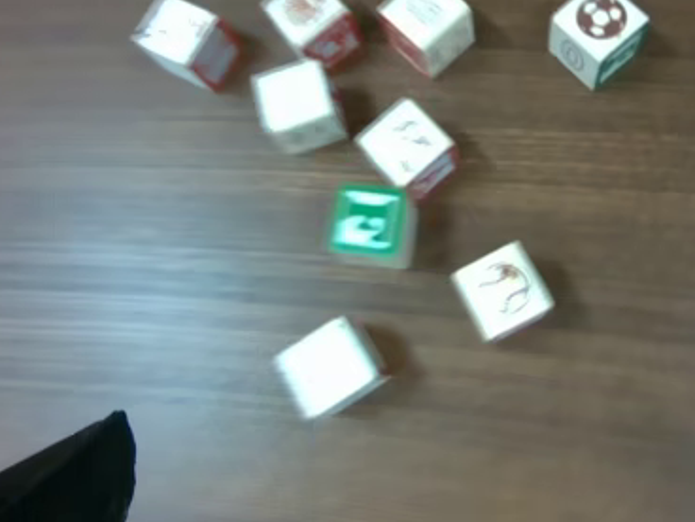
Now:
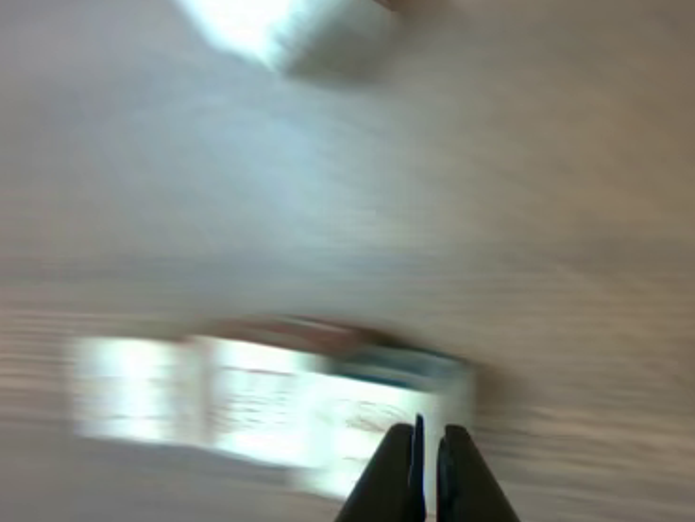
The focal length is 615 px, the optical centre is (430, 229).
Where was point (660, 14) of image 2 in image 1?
[558, 434]
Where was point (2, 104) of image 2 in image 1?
[85, 370]
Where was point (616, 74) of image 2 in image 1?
[531, 463]
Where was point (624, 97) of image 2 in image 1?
[533, 477]
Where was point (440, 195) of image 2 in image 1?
[415, 515]
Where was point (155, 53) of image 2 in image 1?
[230, 370]
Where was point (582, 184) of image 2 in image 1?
out of view
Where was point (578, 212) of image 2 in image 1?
out of view
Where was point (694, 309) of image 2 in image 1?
out of view
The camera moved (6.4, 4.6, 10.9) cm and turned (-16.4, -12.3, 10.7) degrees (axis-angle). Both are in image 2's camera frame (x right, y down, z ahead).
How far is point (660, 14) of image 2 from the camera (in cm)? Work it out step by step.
Same point in image 1: (558, 434)
Lens distortion: small
With the camera's turn undone = (558, 434) rotated by (16.4, 12.3, -10.7) degrees = (716, 219)
Parallax in y = 219 - 14 = 205 px
Pixels from centre = 219 - 229 = -10 px
Depth = (focal length * move down - pixels from centre * move ahead) / parallax = (615 * 4.6 - (-10) * 10.9) / 205 = (2829 - (-109)) / 205 = 2938 / 205 = 14.3 cm
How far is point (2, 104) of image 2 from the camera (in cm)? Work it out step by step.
Same point in image 1: (85, 370)
Lens distortion: small
With the camera's turn undone = (85, 370) rotated by (16.4, 12.3, -10.7) degrees = (262, 230)
Parallax in x = 262 - 2 = 260 px
Pixels from centre = 262 - 430 = -168 px
Depth = (focal length * move right - pixels from centre * move ahead) / parallax = (615 * 6.4 - (-168) * 10.9) / 260 = (3936 - (-1831.2)) / 260 = 5767.2 / 260 = 22.2 cm
